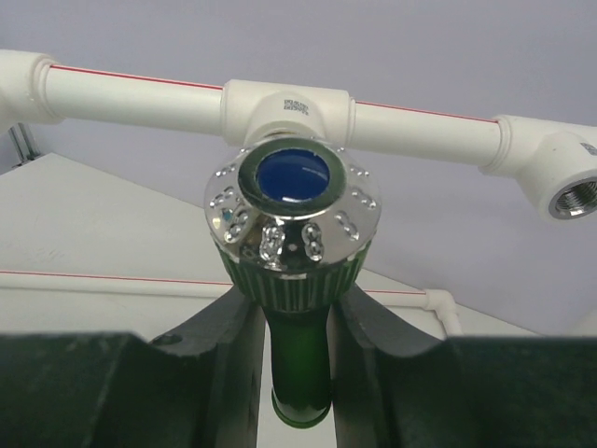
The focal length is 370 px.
Prompt: Give your best guess for how wide the white pipe at pixel 81,93 is. (Unit: inches) Reply in plain English.
Response: Something like 0.9 inches.

Prompt: In this picture, how far from the camera is the white pipe at pixel 81,93, in inches? Reply in plain English.
Response: That's 7.1 inches.

Prompt: Length of the white pipe at pixel 81,93, in inches? Reply in plain English.
Response: I make the white pipe at pixel 81,93 about 3.4 inches.

